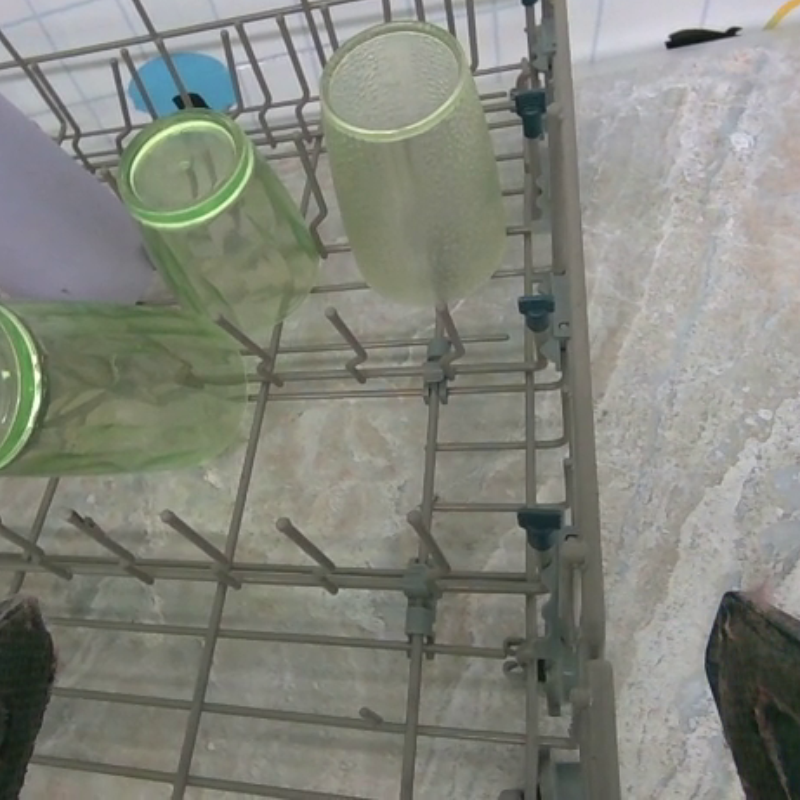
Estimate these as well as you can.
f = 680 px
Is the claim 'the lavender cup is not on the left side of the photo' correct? no
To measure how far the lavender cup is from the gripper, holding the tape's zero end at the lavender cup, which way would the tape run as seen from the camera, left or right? right
